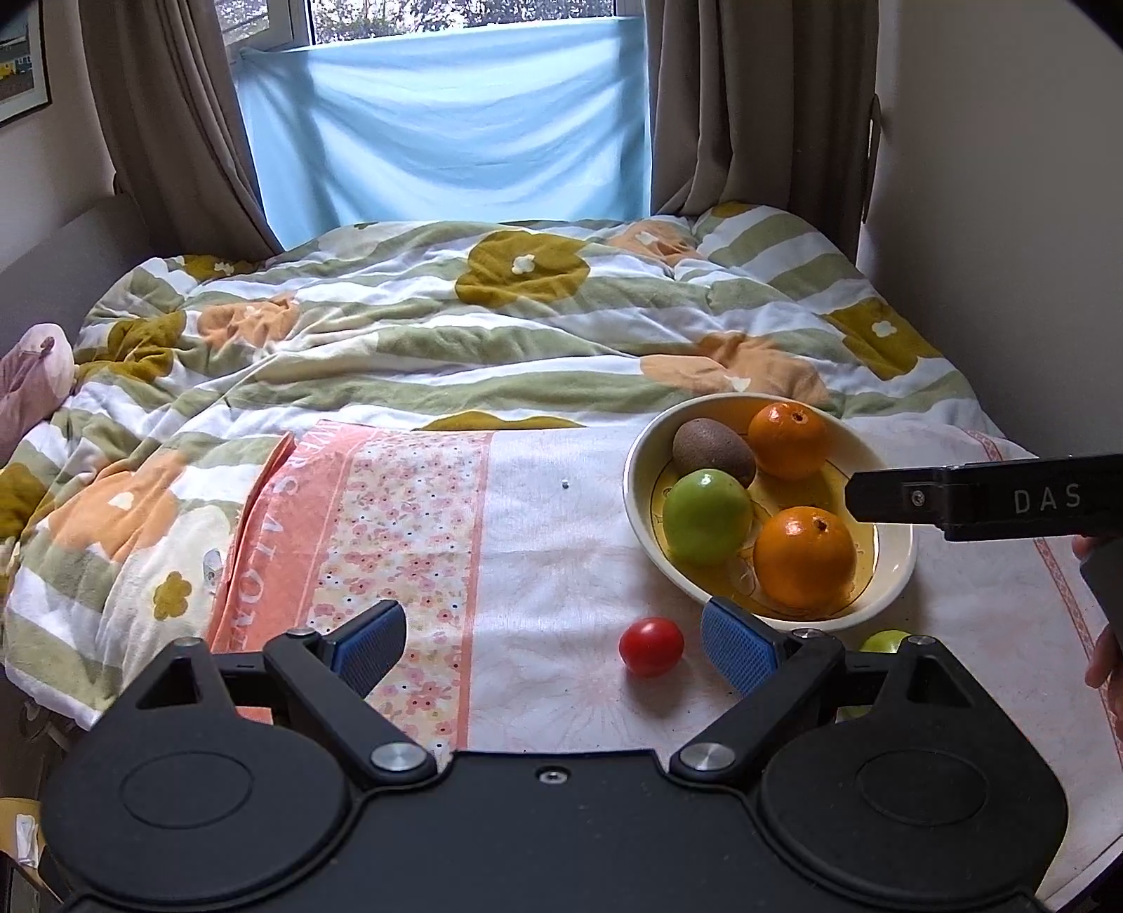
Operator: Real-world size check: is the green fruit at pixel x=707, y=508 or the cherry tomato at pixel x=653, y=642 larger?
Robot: the green fruit
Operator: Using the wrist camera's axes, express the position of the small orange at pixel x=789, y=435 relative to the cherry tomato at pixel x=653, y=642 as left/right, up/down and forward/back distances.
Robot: right 10.9 centimetres; up 11.4 centimetres; forward 7.0 centimetres
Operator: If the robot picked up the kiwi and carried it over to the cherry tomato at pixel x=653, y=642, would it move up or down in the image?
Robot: down
